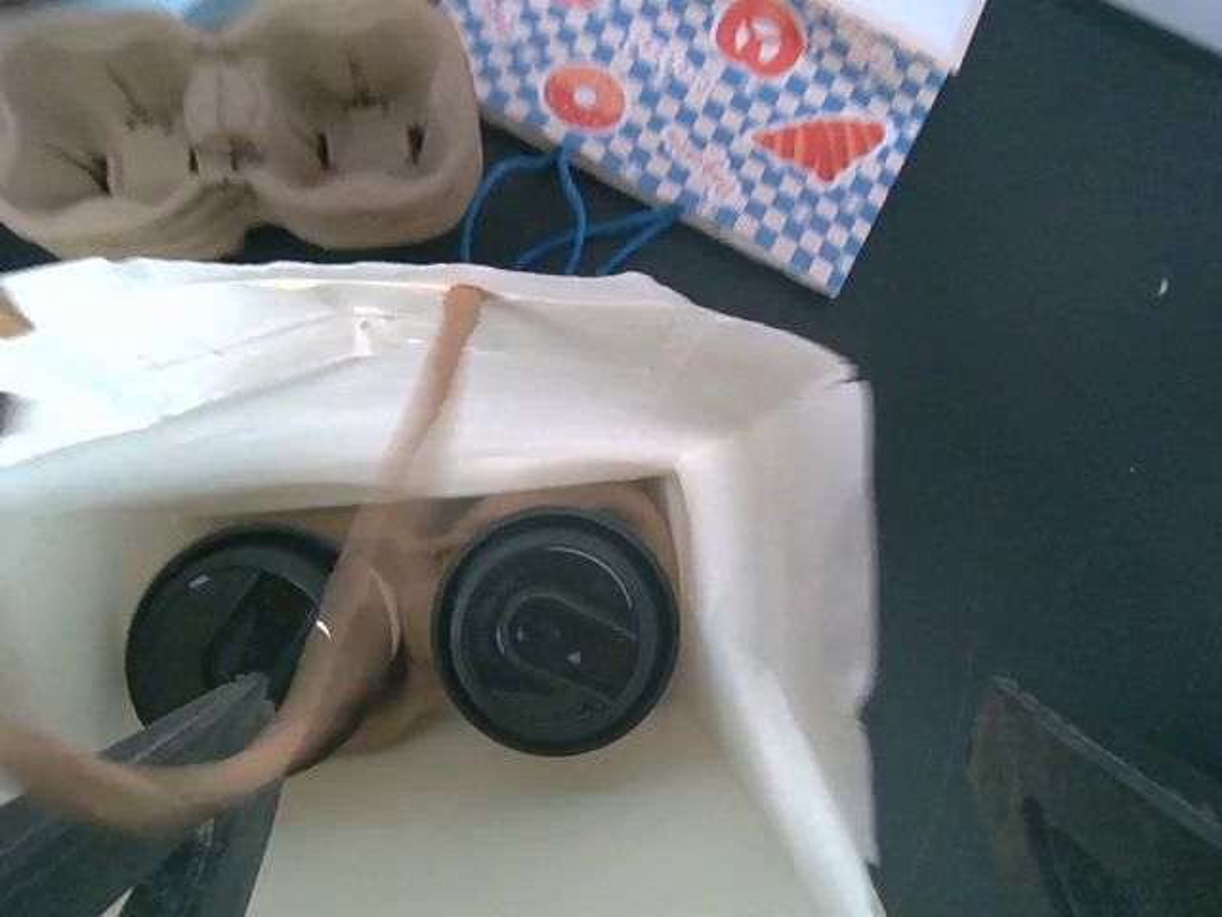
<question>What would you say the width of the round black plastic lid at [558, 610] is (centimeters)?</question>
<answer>8.5 cm</answer>
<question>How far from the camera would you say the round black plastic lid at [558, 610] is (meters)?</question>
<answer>0.257 m</answer>
